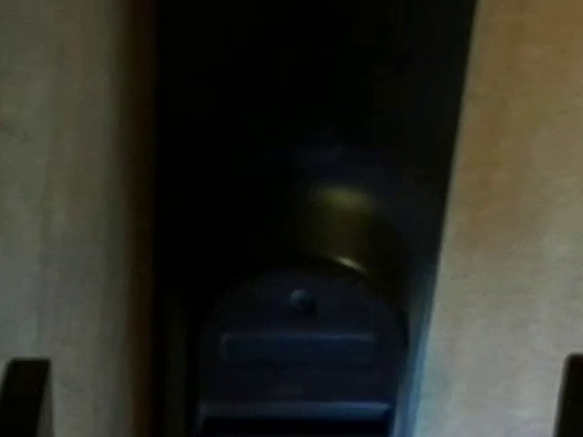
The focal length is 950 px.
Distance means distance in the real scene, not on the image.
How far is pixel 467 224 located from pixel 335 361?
37 millimetres

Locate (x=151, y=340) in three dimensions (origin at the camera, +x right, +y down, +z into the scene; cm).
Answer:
(-2.7, 2.4, 18.1)

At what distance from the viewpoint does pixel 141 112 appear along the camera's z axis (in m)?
0.17

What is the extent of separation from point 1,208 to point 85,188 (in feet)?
0.05

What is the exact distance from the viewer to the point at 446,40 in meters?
0.15

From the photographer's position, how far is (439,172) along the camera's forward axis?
161 mm

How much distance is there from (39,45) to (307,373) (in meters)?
0.07

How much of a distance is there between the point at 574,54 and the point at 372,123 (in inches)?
1.58

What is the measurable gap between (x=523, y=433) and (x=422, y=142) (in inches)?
2.86

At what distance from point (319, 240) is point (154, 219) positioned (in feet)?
0.10

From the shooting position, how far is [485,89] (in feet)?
0.56

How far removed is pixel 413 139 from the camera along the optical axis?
0.16m

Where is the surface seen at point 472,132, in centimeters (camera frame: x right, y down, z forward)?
(3.1, -1.5, 17.4)

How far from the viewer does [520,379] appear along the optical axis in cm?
19.4

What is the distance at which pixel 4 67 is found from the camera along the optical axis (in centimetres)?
16.3

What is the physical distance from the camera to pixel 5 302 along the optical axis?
7.03 inches

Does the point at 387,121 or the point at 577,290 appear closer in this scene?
the point at 387,121

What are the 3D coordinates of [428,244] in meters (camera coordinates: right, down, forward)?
(0.023, 0.005, 0.166)

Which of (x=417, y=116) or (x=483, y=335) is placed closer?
(x=417, y=116)

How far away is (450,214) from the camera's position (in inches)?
7.08
